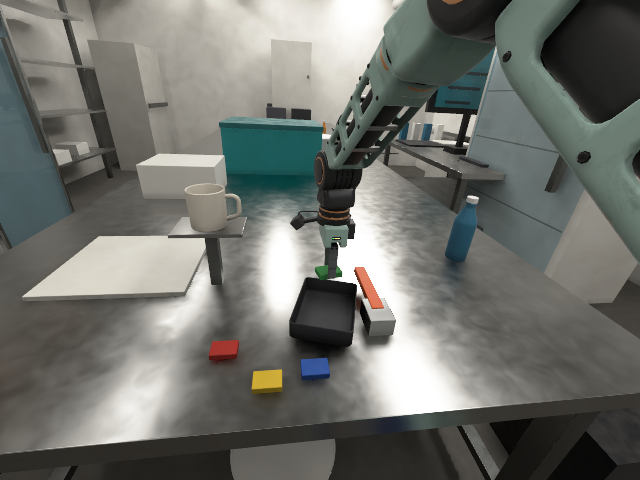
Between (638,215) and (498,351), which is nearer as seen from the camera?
(638,215)

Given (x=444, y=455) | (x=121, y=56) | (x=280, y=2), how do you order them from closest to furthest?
(x=444, y=455) < (x=121, y=56) < (x=280, y=2)

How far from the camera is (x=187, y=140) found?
598.7 centimetres

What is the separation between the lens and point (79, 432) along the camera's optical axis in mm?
438

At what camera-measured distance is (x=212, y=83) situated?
5.58 meters

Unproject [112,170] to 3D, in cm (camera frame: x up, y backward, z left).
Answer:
(124.2, -508.8, 370.8)

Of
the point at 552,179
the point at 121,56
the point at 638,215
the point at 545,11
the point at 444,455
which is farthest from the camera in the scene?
the point at 121,56

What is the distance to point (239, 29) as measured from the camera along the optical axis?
5.25m

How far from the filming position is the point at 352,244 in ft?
3.43

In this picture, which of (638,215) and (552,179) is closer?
(638,215)

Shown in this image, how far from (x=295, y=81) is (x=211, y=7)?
6.376 ft

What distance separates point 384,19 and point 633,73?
683.7 centimetres

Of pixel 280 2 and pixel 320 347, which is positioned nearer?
pixel 320 347

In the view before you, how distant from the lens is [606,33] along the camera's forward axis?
0.14 metres

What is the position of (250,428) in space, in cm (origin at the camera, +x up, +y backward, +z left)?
(-30.2, -45.6, 11.1)

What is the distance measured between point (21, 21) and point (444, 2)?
18.682ft

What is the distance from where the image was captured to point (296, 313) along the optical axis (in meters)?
0.68

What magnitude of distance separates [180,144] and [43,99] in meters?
2.28

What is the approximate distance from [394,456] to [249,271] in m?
1.07

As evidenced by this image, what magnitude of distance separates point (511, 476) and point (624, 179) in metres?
1.18

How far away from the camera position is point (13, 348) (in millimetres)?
567

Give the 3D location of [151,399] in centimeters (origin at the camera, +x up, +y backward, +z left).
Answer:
(-27.4, -49.0, 29.0)

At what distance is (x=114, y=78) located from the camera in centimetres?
449.8
